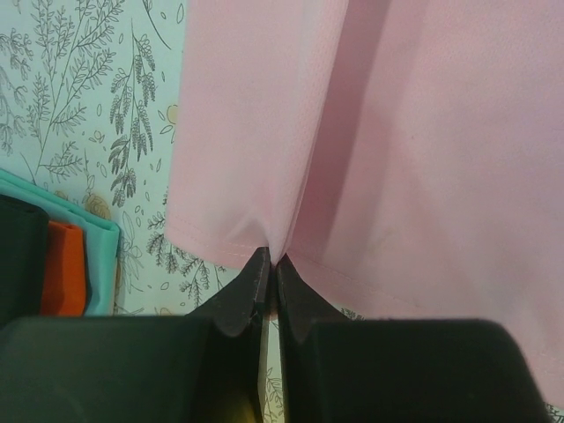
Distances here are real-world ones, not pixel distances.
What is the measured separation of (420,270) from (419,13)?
0.106 metres

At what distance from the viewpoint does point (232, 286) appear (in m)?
0.099

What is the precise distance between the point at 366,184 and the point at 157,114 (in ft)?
0.410

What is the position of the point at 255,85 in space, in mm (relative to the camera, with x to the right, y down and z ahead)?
(-10, -62, 166)

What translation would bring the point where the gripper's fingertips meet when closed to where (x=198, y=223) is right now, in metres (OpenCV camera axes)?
(-0.042, -0.013, 0.048)

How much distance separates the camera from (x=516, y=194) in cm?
13.4

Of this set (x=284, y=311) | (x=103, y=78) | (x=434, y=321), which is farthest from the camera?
(x=103, y=78)

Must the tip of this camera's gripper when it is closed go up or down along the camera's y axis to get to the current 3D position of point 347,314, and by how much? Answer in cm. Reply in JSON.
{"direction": "down", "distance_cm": 3.3}

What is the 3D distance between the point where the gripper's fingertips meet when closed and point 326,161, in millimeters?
50

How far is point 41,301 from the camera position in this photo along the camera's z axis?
20.8 centimetres

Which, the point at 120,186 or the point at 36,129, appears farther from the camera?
the point at 36,129

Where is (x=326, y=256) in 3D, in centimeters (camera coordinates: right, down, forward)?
(2.6, 2.1, 17.3)

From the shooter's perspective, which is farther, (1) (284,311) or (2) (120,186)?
(2) (120,186)

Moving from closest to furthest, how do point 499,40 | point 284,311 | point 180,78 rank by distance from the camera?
point 284,311, point 499,40, point 180,78

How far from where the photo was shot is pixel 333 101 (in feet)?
0.493

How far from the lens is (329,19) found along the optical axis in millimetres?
120

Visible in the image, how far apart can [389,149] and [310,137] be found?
0.038 meters

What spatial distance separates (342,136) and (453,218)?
5.9 cm

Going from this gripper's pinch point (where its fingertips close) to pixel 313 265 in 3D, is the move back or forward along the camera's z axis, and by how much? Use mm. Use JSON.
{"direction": "forward", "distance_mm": 28}

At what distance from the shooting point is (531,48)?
11.8cm

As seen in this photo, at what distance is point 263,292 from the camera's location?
0.314ft

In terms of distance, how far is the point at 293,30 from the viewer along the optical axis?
0.149 meters

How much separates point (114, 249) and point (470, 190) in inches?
8.48

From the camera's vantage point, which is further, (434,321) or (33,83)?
(33,83)

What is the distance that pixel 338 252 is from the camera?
0.559ft

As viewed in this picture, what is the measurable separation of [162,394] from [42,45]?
0.273 meters

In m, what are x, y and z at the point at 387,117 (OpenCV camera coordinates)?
(0.047, -0.041, 0.145)
